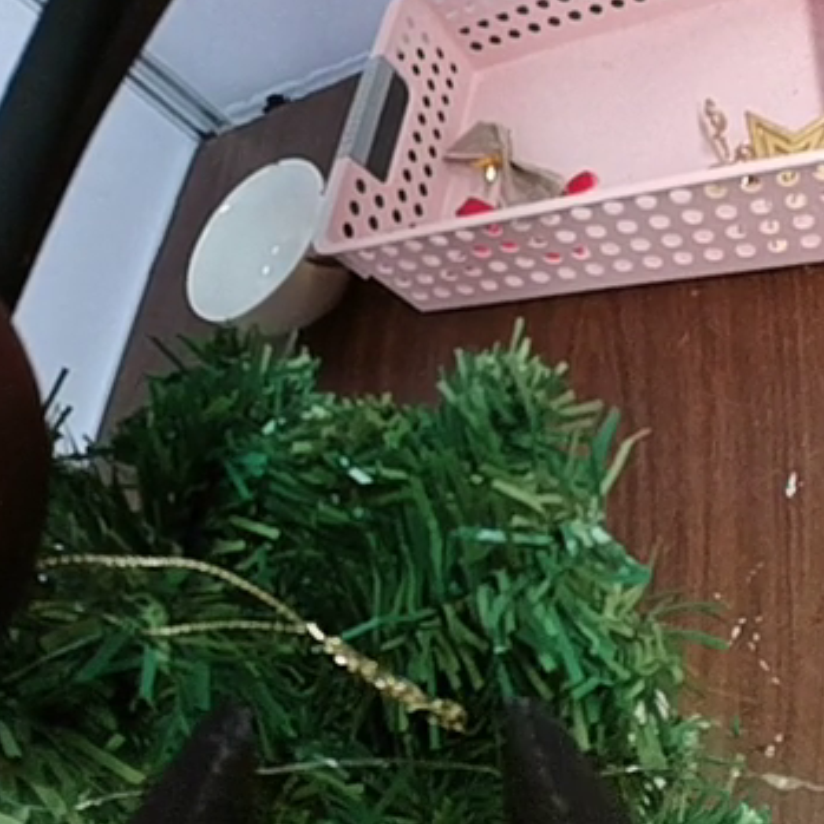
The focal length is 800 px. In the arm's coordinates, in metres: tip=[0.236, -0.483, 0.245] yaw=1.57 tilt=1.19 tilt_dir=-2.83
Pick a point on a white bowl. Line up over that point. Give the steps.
White bowl: at (282, 194)
Spot straight below the gripper: (381, 735)
Offset right in the image ≈ -0.204 m
Offset up in the image ≈ 0.368 m
Image right, in the arm's axes = (cos(yaw), sin(yaw)) = (cos(1.57), sin(1.57)) = (0.001, 1.000)
Image up, in the arm's axes = (-sin(yaw), cos(yaw)) = (-1.000, 0.001)
Move = offset right · image right + offset up · image up = -0.204 · (0.001, 1.000) + 0.368 · (-1.000, 0.001) = (-0.368, -0.204) m
Target = tip + move = (0.236, -0.483) + (-0.368, -0.204) = (-0.132, -0.687) m
Length of the move = √((-0.368)² + (-0.204)²) = 0.421 m
Lined up before the move (within 0.02 m)? 0.421 ≥ 0.02, so no
